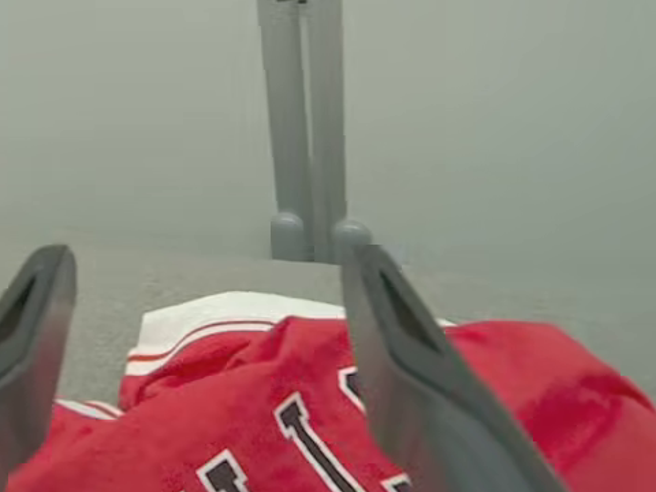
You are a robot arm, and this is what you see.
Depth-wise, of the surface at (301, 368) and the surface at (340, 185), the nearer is the surface at (301, 368).
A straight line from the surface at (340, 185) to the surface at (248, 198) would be 10.7 cm long.
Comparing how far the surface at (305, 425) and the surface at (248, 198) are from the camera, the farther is the surface at (248, 198).
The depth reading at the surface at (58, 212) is 81.1 cm.
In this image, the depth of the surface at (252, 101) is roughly 69.5 cm.
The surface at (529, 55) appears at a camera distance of 61.9 cm.
